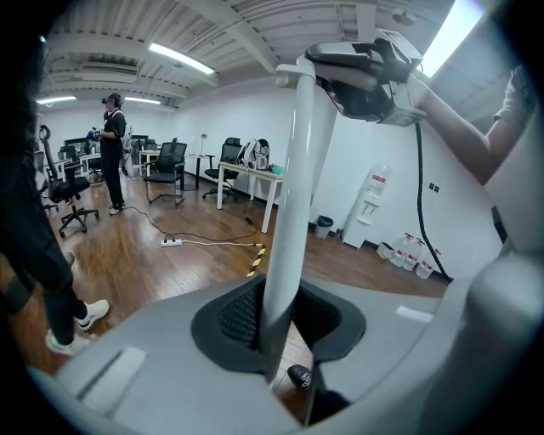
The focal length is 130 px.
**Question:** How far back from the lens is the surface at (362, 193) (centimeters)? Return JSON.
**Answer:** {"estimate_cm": 168}

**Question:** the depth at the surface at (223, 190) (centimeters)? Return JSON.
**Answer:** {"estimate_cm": 273}

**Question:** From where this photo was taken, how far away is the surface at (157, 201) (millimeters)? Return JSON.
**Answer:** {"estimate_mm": 1718}

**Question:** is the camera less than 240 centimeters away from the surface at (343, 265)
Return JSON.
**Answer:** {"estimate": true}

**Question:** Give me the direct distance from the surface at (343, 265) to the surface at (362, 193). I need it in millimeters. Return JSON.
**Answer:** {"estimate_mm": 1096}

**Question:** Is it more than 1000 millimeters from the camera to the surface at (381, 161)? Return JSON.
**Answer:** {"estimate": true}

